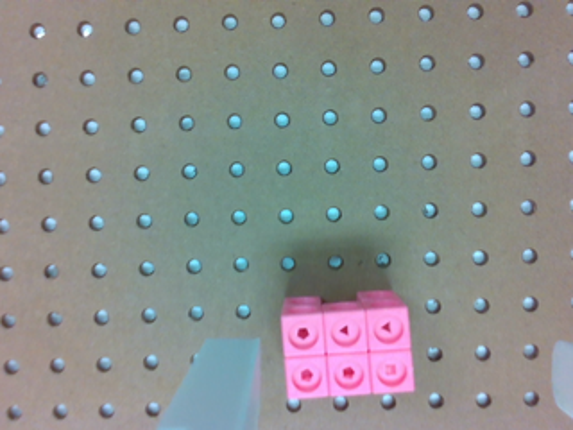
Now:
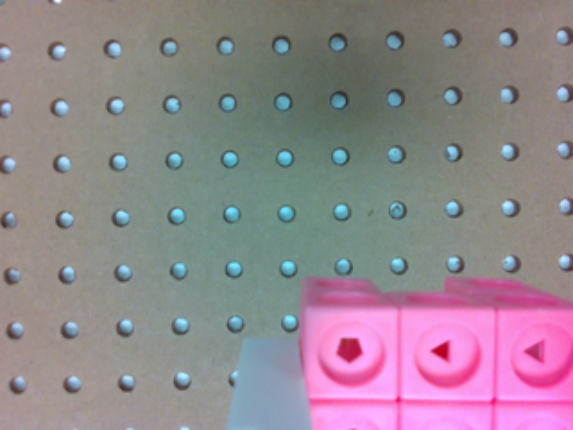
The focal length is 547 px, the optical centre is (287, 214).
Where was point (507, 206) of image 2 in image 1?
[477, 256]
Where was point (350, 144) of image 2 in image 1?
[341, 203]
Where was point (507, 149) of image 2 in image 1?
[477, 206]
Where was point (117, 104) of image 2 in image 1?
[143, 171]
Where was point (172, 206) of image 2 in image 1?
[190, 258]
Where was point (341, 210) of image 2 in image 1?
[334, 259]
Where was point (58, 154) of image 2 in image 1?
[92, 215]
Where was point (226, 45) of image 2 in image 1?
[235, 120]
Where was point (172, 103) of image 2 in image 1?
[190, 169]
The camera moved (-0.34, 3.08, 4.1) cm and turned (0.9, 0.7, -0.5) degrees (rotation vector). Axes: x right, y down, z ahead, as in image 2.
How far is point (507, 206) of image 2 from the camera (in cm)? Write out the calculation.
Match in image 1: (477, 256)
Lens distortion: small
With the camera's turn undone = (477, 256) rotated by (-0.9, -0.7, 0.5) degrees = (469, 266)
Parallax in y = 266 - 206 = 60 px
Pixels from centre = 266 - 214 = 52 px
Depth = (focal length × move down - pixels from centre × move ahead) / parallax = (547 × 3.08 - 52 × 4.1) / 60 = (1684.76 - 213.2) / 60 = 1471.56 / 60 = 24.5 cm
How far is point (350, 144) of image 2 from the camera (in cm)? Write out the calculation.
Match in image 1: (341, 203)
Lens distortion: small
With the camera's turn undone = (341, 203) rotated by (-0.9, -0.7, 0.5) degrees = (334, 212)
Parallax in y = 212 - 144 = 68 px
Pixels from centre = 212 - 214 = -2 px
Depth = (focal length × move down - pixels from centre × move ahead) / parallax = (547 × 3.08 - (-2) × 4.1) / 68 = (1684.76 - (-8.2)) / 68 = 1692.96 / 68 = 24.9 cm
